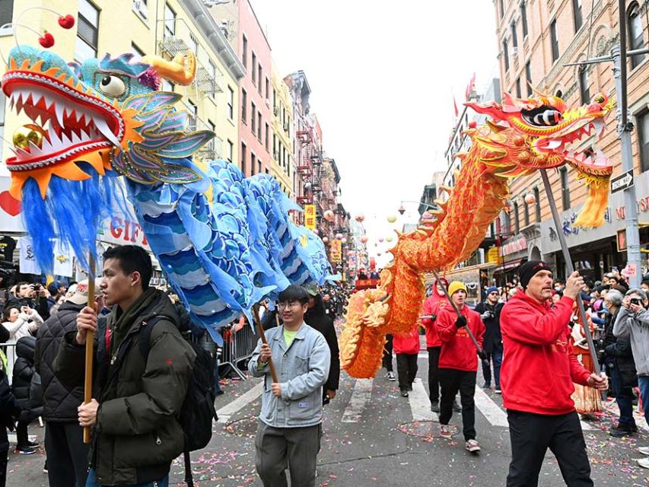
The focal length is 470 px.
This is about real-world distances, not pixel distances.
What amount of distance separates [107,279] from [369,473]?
132 inches

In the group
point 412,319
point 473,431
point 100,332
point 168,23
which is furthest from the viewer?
point 168,23

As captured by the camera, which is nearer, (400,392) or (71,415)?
(71,415)

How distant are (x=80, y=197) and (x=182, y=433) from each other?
1306mm

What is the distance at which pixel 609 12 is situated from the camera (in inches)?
561

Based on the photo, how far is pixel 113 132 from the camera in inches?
98.6

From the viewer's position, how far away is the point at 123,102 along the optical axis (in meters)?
2.60

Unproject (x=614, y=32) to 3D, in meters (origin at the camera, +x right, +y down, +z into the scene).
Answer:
(8.58, -6.25, 14.05)

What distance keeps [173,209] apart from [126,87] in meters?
0.79

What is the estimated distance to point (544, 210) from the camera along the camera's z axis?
72.5ft

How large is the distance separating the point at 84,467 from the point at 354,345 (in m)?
3.96

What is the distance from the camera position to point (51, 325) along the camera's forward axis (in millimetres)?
3224

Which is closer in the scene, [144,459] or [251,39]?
[144,459]

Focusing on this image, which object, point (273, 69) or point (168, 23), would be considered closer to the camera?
point (168, 23)

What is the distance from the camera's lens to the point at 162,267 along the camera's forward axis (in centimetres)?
319

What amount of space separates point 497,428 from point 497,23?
89.4 ft

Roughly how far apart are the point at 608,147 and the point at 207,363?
16.6 m

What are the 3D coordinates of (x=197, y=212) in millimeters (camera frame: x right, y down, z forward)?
(-923, -223, 3421)

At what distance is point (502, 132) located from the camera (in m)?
3.99

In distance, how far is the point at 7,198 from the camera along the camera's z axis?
964 cm

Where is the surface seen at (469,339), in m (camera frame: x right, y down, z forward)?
(1.66, 1.10, 5.41)

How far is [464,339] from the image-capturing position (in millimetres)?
5387

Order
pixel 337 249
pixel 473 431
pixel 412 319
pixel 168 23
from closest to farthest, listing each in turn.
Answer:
1. pixel 473 431
2. pixel 412 319
3. pixel 168 23
4. pixel 337 249
